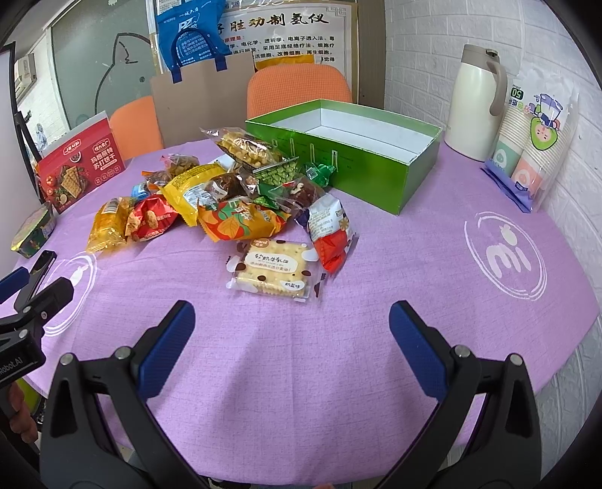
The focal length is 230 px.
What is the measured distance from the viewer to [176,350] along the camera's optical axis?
0.269 ft

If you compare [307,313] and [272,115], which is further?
[272,115]

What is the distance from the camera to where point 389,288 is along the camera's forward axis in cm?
18.5

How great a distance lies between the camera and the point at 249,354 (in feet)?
0.507

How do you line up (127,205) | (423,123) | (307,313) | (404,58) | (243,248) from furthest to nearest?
1. (404,58)
2. (423,123)
3. (127,205)
4. (243,248)
5. (307,313)

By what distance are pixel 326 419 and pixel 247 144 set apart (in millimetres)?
285

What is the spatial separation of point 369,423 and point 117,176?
627 millimetres

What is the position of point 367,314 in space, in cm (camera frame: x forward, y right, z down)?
(17.1, 6.2, 6.2)

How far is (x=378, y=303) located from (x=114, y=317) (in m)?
0.255

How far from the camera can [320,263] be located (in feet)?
0.694

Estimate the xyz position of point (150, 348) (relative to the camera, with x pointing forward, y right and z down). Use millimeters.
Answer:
(66, -51, 41)

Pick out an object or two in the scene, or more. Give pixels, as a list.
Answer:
- cream thermos jug (476, 101)

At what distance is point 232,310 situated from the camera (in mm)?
183

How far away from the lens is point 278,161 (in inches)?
10.34

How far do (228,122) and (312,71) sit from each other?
368 mm

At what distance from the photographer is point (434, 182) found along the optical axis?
299mm

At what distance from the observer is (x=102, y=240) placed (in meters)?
0.229

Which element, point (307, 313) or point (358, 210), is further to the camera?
point (358, 210)
